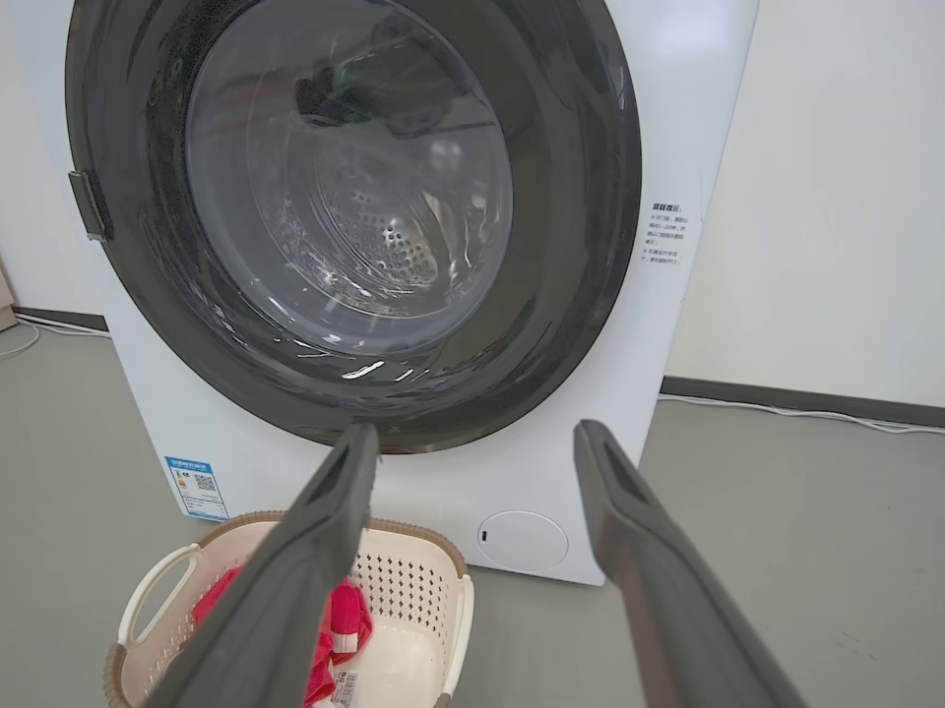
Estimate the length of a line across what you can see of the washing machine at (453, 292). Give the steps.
True span ≈ 57.1 cm
Edges: (98, 292), (685, 292)
Span in pixels = 685 − 98 = 587 px
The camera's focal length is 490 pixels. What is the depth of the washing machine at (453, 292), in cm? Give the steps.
Depth = focal length × true span / span in pixels = 490 × 57.1 / 587 = 47.7 cm
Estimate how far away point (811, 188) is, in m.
0.703
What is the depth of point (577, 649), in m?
0.539
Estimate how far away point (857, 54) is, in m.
0.609
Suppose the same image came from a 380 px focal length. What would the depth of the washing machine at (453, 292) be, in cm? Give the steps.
Depth = focal length × true span / span in pixels = 380 × 57.1 / 587 = 37.0 cm
